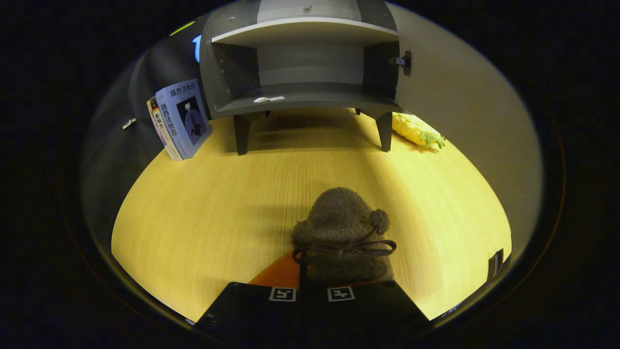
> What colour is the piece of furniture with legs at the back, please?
It is grey, with darker grey parts.
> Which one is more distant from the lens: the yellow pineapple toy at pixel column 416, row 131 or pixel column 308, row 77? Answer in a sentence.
That's pixel column 308, row 77.
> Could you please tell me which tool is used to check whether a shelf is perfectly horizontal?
A spirit level.
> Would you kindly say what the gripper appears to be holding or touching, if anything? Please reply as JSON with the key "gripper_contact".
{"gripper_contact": "a fuzzy brown item with a ribbon bow and a pom-pom"}
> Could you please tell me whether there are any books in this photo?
Yes, on the left.
